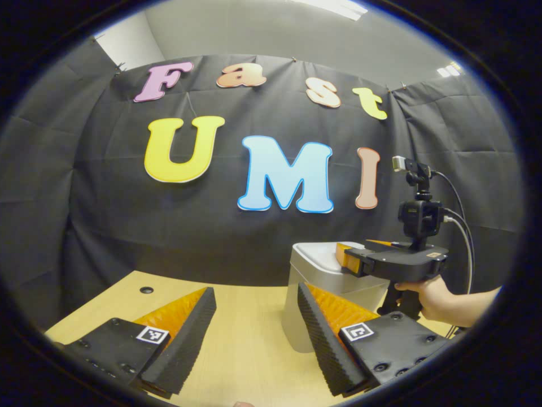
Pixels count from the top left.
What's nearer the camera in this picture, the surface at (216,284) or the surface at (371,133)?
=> The surface at (216,284).
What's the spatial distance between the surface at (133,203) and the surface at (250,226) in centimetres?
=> ~53.5 cm.
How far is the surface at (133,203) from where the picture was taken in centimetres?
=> ~62.2 cm.
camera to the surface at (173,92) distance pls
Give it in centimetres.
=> ~65.1 cm.
